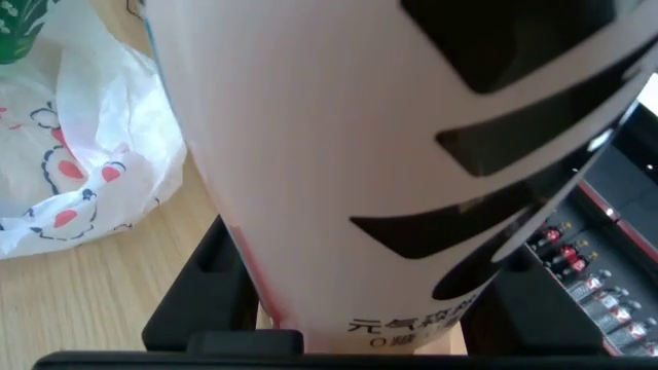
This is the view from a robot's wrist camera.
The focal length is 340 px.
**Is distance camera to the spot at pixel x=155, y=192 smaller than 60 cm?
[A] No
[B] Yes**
B

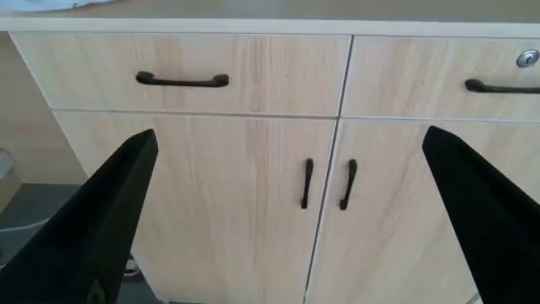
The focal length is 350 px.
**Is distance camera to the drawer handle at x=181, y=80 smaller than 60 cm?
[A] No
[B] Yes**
B

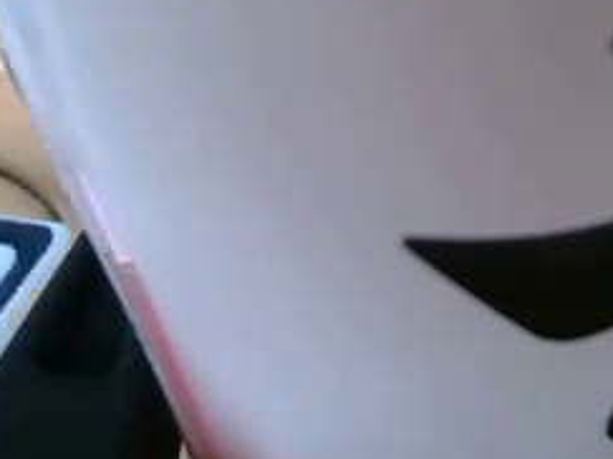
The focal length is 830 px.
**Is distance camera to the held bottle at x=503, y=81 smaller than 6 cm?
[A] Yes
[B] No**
A

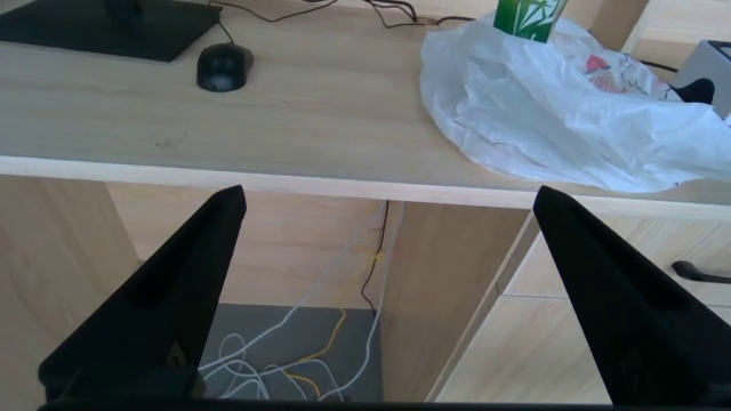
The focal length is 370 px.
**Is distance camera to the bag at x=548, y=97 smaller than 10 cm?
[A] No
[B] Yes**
A

